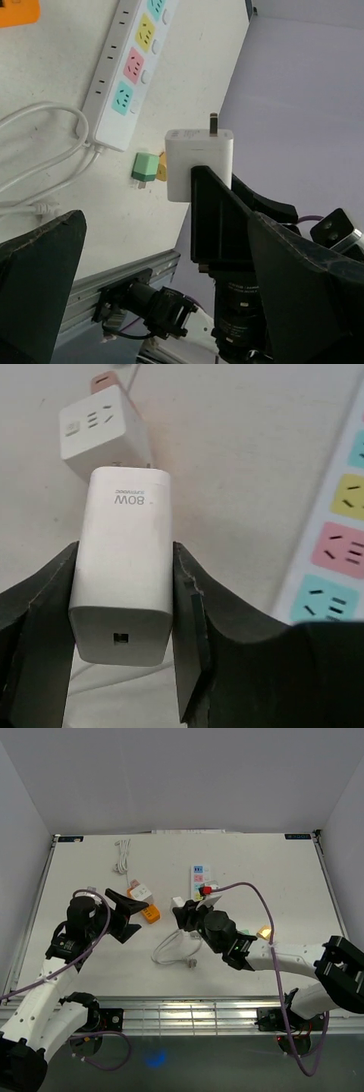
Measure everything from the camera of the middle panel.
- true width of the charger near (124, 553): 1 inch
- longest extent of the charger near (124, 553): 3 inches
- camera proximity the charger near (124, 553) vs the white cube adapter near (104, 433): the charger
